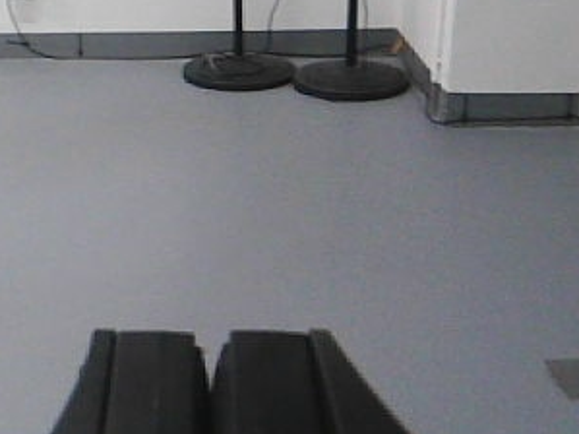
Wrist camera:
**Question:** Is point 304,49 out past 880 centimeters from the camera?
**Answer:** no

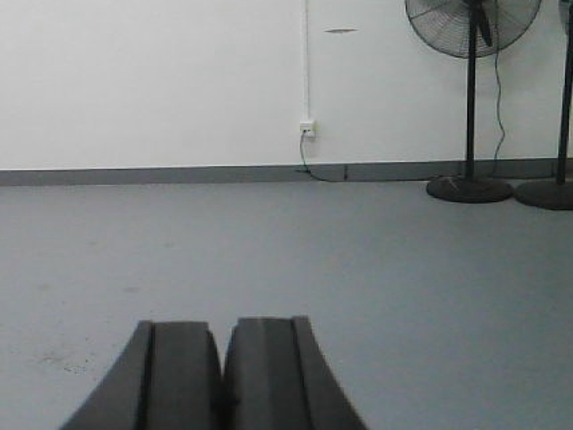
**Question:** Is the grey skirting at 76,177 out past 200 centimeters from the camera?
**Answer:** yes

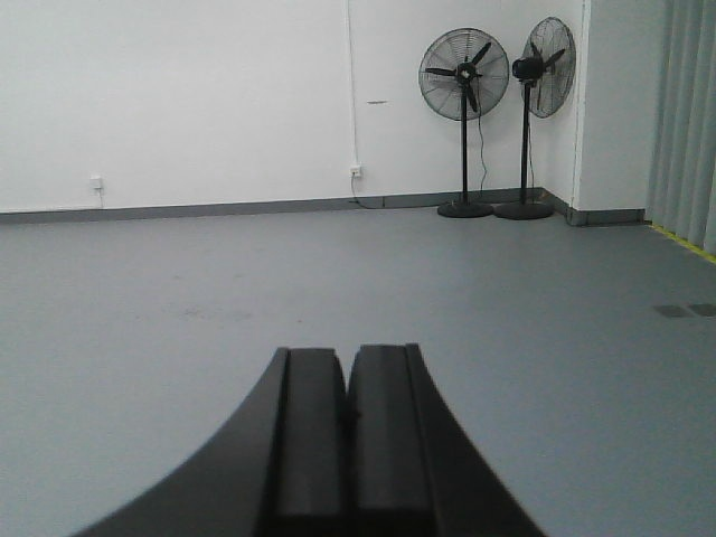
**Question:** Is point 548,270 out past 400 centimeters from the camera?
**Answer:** no

